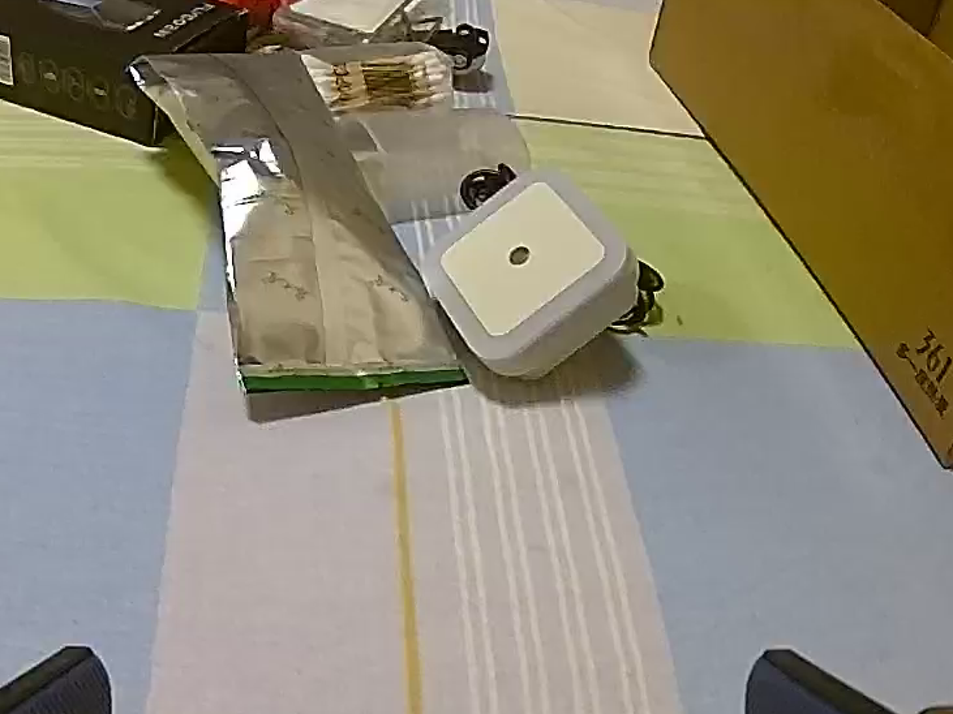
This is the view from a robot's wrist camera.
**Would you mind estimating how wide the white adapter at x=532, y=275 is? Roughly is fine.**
~7cm.

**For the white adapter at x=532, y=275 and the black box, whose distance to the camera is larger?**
The black box.

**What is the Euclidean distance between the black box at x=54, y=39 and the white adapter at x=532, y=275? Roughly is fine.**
~25cm.

